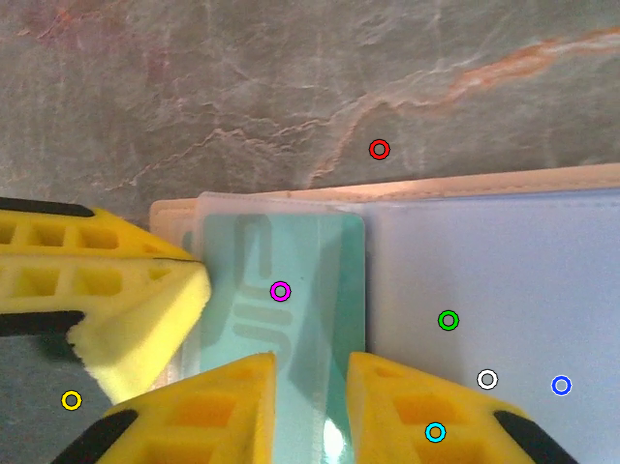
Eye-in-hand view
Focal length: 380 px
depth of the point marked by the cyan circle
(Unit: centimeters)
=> 5.9 cm.
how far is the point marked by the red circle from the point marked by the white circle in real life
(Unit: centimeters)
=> 5.9 cm.
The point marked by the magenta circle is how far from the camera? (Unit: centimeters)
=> 10.4 cm.
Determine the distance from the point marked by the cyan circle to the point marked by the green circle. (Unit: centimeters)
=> 3.3 cm.
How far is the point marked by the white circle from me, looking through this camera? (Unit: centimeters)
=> 8.3 cm.
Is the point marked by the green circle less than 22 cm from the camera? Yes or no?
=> Yes.
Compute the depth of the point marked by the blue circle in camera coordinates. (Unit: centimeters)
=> 7.6 cm.
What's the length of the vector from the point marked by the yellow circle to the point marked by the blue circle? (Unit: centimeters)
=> 10.6 cm.
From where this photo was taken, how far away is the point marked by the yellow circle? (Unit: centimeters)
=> 8.5 cm.
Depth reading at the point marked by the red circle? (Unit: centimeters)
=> 9.6 cm.
